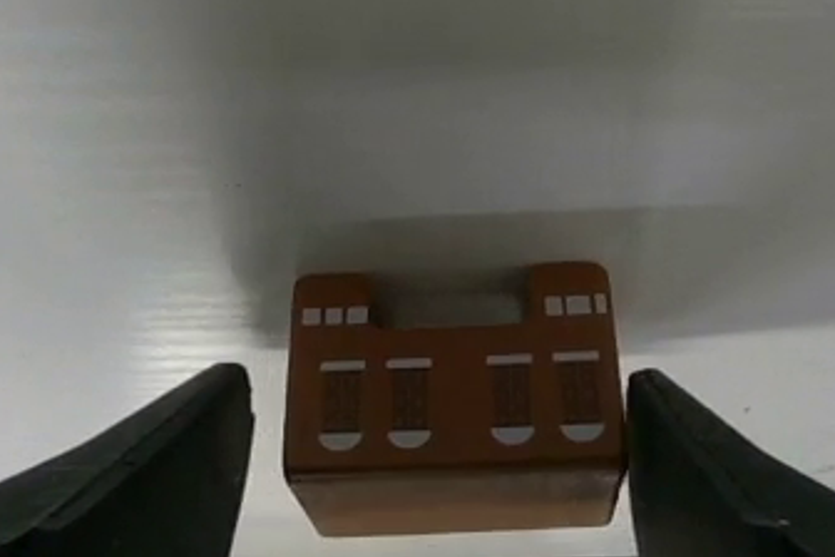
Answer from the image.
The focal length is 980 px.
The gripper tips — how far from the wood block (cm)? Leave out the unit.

2

